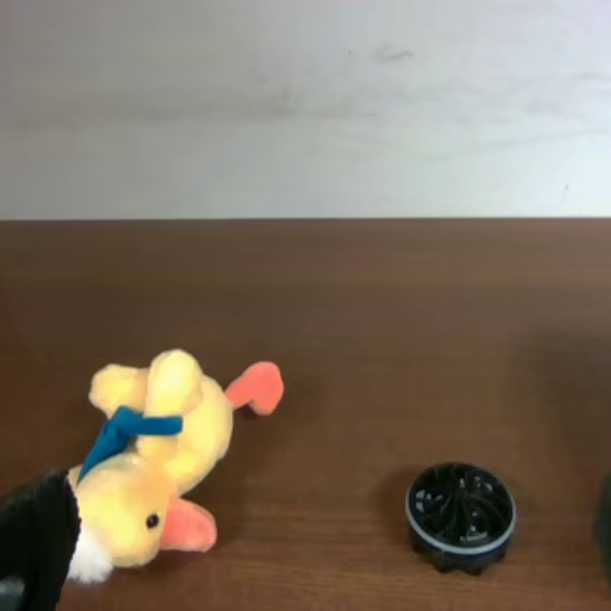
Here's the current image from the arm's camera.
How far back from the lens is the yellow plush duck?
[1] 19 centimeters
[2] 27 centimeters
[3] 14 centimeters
[2]

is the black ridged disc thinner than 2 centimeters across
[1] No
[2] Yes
[1]

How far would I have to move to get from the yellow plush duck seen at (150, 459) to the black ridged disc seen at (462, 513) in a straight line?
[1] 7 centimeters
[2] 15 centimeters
[2]

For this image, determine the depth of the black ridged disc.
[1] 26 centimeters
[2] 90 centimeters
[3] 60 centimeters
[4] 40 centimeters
[1]

